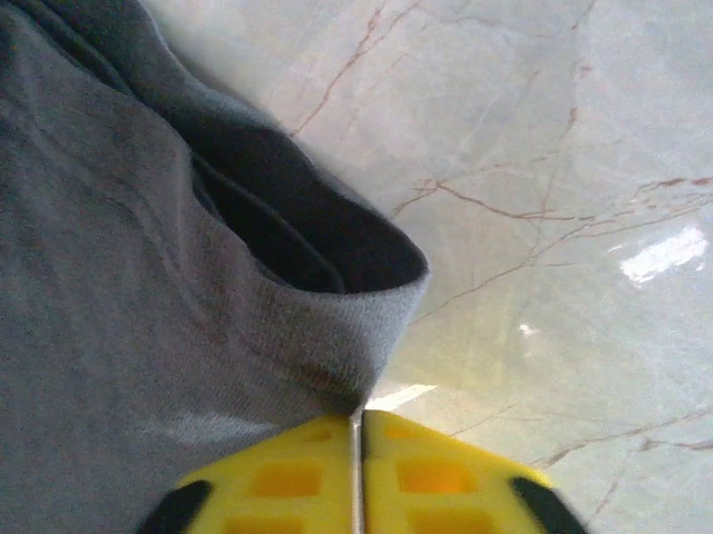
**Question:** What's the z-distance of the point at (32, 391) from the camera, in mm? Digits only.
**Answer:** 125

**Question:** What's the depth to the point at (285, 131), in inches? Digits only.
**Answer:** 3.3

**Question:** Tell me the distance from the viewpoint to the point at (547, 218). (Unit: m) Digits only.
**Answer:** 0.078

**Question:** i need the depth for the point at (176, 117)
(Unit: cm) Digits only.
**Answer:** 8.2

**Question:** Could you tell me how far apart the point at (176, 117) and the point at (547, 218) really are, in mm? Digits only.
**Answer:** 71

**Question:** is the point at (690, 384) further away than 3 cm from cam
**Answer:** yep

